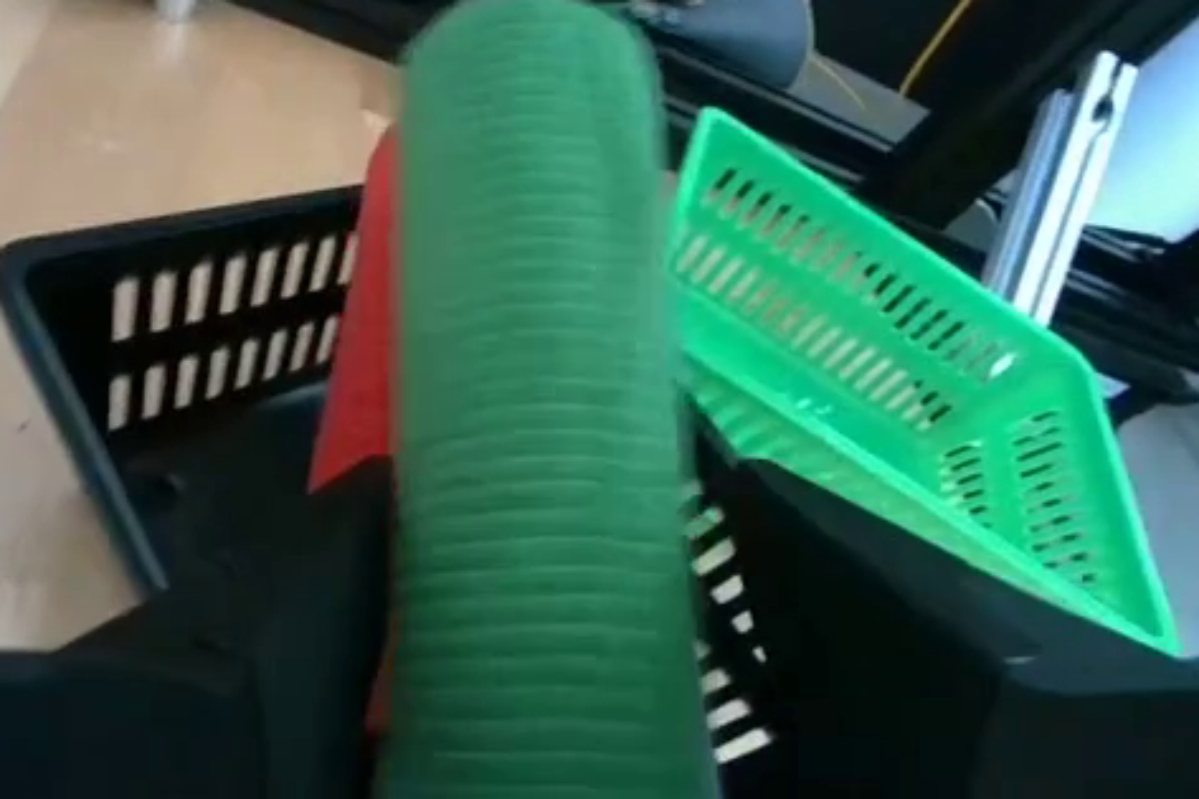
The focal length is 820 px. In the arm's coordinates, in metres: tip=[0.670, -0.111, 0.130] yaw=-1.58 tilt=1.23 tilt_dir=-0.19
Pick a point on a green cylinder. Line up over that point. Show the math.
Green cylinder: at (536, 394)
Going straight down, the gripper lands at: (557, 493)
Offset right in the image ≈ -0.014 m
Offset up in the image ≈ -0.004 m
Image right, in the arm's axes = (cos(yaw), sin(yaw)) = (cos(-1.58), sin(-1.58)) = (-0.009, -1.000)
Image up, in the arm's axes = (-sin(yaw), cos(yaw)) = (1.000, -0.009)
Move = offset right × image right + offset up × image up = -0.014 × (-0.009, -1.000) + (-0.004) × (1.000, -0.009) = (-0.004, 0.014) m
New position = tip + move = (0.670, -0.111) + (-0.004, 0.014) = (0.666, -0.097) m
Distance to move = √((-0.004)² + 0.014²) = 0.015 m
Already lined up (within 0.02 m)? 0.015 < 0.02, so yes
